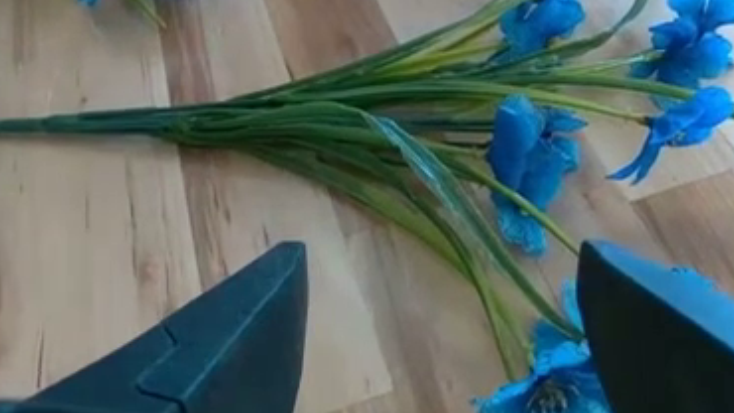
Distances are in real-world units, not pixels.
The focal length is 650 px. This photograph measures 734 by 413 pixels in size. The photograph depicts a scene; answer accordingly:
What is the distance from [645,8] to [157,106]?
194 millimetres

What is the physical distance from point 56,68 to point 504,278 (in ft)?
0.613

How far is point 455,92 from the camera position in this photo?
211 mm

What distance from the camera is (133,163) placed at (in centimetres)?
22.0

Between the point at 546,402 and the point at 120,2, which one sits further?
the point at 120,2

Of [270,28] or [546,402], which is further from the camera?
[270,28]

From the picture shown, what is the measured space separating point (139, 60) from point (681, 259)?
0.669 ft

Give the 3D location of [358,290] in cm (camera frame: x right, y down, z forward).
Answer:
(-0.2, 2.4, 18.8)

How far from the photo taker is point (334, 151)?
0.209 meters

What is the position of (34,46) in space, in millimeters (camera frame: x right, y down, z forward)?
(-132, -64, 257)

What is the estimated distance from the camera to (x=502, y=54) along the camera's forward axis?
0.225 metres

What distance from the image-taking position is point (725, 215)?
0.195 metres

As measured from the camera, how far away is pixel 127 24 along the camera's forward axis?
0.261 metres

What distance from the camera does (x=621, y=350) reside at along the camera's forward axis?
0.293 ft

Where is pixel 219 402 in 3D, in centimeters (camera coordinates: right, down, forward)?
(-1.5, 2.0, 6.8)

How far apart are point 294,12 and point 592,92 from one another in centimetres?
12.2

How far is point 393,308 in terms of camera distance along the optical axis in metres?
0.185

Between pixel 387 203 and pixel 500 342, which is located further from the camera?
pixel 387 203

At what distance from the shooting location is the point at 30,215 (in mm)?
210

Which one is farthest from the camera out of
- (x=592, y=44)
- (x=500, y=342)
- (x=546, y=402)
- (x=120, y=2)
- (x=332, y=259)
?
(x=120, y=2)

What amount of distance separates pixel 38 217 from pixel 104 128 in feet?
0.123

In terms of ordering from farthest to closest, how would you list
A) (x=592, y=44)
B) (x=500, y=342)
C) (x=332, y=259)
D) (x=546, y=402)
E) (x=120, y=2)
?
1. (x=120, y=2)
2. (x=592, y=44)
3. (x=332, y=259)
4. (x=500, y=342)
5. (x=546, y=402)

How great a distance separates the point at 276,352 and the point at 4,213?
0.536ft
